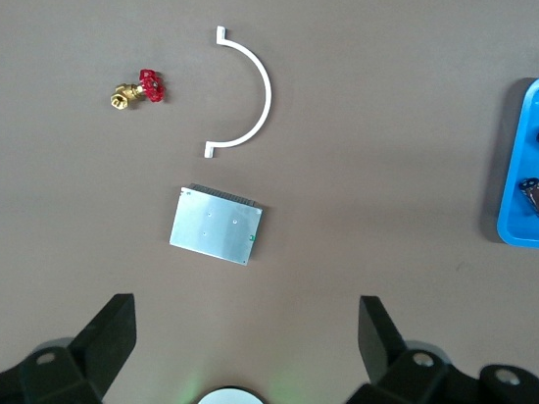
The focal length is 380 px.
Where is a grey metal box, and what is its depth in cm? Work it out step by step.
Location: (216, 223)
Endpoints: (177, 212), (256, 234)
Size in pixels = √((256 − 177)² + (234 − 212)²) = 82 px
Real size ≈ 12.9 cm
Depth = focal length × real size ÷ size in pixels = 380 × 12.9 ÷ 82 = 59.8 cm
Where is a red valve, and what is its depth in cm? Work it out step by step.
Location: (153, 85)
Endpoints: (144, 68), (160, 100)
Size in pixels = √((160 − 144)² + (100 − 68)²) = 36 px
Real size ≈ 5.0 cm
Depth = focal length × real size ÷ size in pixels = 380 × 5.0 ÷ 36 = 52.8 cm
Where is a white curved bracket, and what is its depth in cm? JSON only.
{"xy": [220, 33], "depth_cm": 56.2}
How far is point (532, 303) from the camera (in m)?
0.64
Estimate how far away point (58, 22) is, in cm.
58.5
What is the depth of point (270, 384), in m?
0.69
